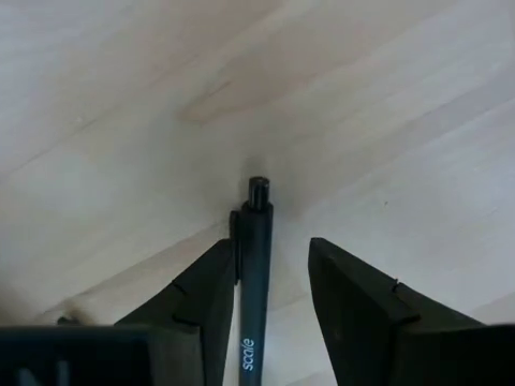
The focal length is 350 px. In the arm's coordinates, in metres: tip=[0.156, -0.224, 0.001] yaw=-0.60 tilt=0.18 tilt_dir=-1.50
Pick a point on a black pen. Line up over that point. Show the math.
Black pen: at (253, 280)
Spot straight below the gripper: (264, 242)
Error right in the picture ≈ -0.004 m
Error up in the picture ≈ -0.016 m
Picture right, in the arm's axes = (cos(yaw), sin(yaw)) = (cos(-0.60), sin(-0.60)) = (0.825, -0.565)
Picture up, in the arm's axes = (-sin(yaw), cos(yaw)) = (0.565, 0.825)
Move = error right · picture right + error up · picture up = -0.004 · (0.825, -0.565) + (-0.016) · (0.565, 0.825) = (-0.012, -0.011) m
New position = tip + move = (0.156, -0.224) + (-0.012, -0.011) = (0.144, -0.235) m
Length of the move = √((-0.012)² + (-0.011)²) = 0.016 m
Lined up already (within 0.02 m)? 0.016 < 0.02, so yes
